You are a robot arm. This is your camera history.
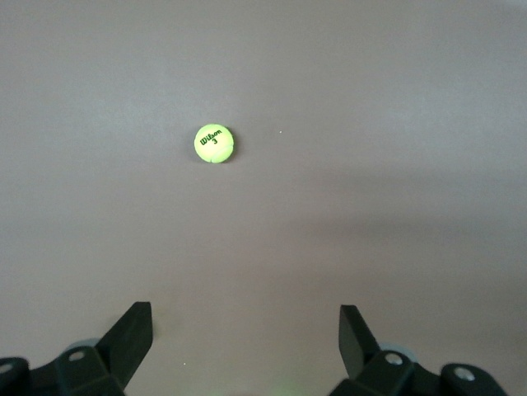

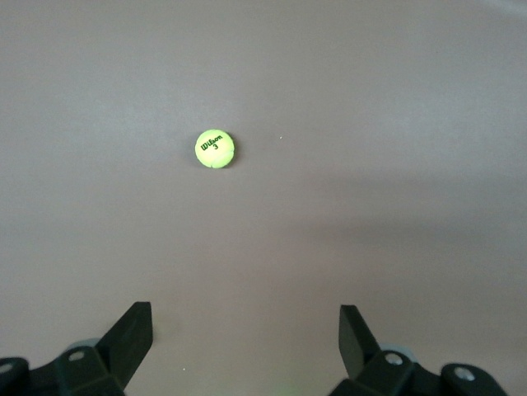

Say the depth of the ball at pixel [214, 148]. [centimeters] Roughly 54.9 cm.
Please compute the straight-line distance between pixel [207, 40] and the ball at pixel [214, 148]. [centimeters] About 20.4 cm apart.
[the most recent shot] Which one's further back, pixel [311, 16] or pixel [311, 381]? Farther: pixel [311, 381]
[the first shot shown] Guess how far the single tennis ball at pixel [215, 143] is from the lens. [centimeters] About 54.6 cm.
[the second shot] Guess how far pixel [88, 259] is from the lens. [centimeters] Pixel [88, 259] sits about 64.5 cm away.
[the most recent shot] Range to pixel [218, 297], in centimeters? 65.9 cm, roughly.
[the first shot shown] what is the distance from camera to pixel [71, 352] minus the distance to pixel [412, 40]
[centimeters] That's about -46.7 cm.
